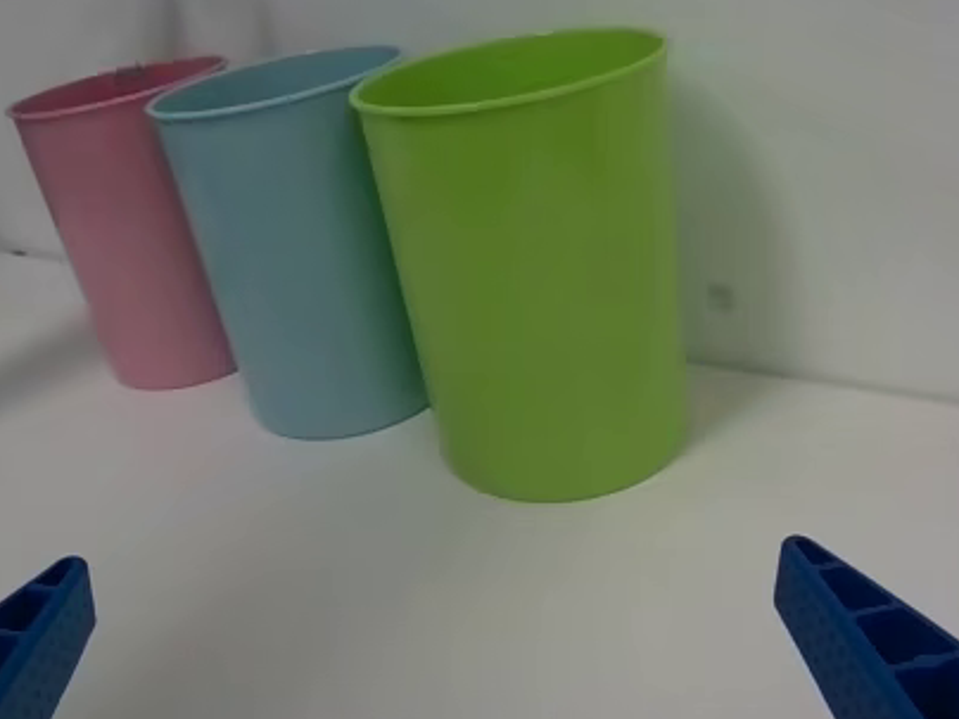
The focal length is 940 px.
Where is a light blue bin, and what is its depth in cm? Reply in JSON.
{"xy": [300, 243], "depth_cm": 54.0}
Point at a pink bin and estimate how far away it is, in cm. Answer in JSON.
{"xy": [119, 233], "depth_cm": 65.7}
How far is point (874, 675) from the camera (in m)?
0.117
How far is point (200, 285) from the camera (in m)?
0.680
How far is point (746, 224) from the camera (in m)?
0.558
